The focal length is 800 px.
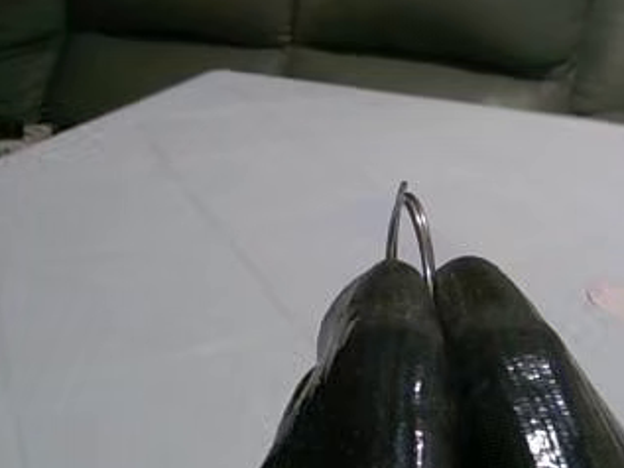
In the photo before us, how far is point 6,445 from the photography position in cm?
24.5

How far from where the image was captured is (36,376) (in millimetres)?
280

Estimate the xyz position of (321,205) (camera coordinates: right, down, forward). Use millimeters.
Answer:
(6, -17, 456)

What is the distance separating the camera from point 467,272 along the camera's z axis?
0.089 meters

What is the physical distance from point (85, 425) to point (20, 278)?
115mm

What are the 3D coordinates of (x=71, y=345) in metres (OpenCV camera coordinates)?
(-0.089, 0.041, 0.300)

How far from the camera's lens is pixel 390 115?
78.5cm

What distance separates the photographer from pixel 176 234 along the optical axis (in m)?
0.404

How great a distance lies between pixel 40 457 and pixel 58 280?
0.399 ft

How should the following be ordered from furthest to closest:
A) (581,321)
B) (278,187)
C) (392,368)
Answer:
1. (278,187)
2. (581,321)
3. (392,368)

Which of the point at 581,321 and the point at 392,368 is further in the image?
the point at 581,321

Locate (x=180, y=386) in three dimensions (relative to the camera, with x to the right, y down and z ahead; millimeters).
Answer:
(-46, 53, 280)

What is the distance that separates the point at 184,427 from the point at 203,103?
1.622 feet

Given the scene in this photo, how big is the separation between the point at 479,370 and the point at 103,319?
0.893ft

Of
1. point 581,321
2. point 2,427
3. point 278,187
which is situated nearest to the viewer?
point 2,427

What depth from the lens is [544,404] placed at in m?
0.063

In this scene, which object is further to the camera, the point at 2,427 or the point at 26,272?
the point at 26,272

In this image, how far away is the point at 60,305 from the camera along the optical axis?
1.078 ft

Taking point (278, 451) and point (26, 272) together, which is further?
point (26, 272)

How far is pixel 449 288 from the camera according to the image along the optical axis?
0.283 feet

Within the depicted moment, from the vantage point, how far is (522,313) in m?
0.078

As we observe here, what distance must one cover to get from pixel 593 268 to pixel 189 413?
23.5cm

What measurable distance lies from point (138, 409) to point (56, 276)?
0.109 meters
